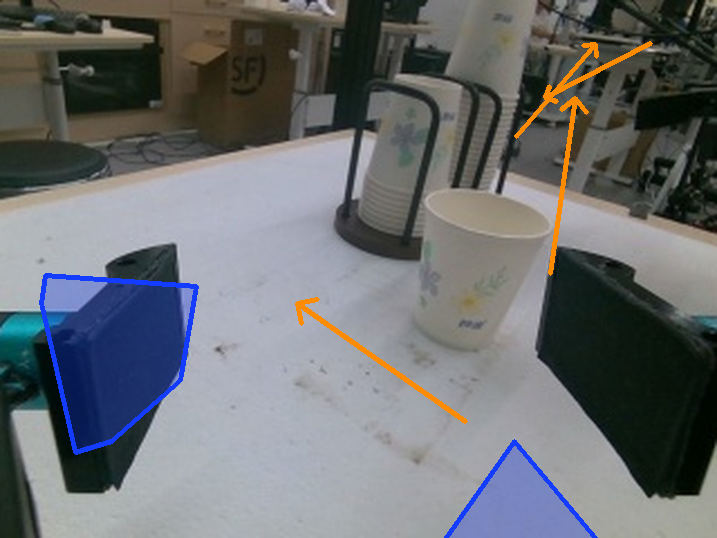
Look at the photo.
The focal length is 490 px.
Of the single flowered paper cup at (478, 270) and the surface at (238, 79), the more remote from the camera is the surface at (238, 79).
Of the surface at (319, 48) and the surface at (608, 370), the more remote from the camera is the surface at (319, 48).
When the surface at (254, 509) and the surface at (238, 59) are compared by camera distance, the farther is the surface at (238, 59).
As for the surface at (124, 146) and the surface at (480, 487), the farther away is the surface at (124, 146).
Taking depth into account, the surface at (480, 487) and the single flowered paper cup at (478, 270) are 0.4 feet apart.
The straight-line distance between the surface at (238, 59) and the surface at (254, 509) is 8.9 feet.
